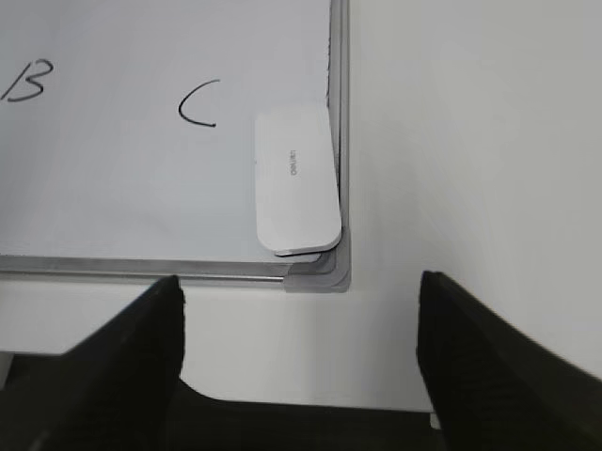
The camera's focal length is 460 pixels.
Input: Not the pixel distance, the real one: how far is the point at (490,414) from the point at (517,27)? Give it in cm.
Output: 47.0 cm
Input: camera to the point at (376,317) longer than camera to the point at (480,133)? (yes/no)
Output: no
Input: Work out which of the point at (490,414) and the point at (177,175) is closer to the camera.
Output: the point at (490,414)
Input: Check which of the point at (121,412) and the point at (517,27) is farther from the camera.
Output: the point at (517,27)
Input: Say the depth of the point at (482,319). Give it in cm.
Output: 9.3 cm
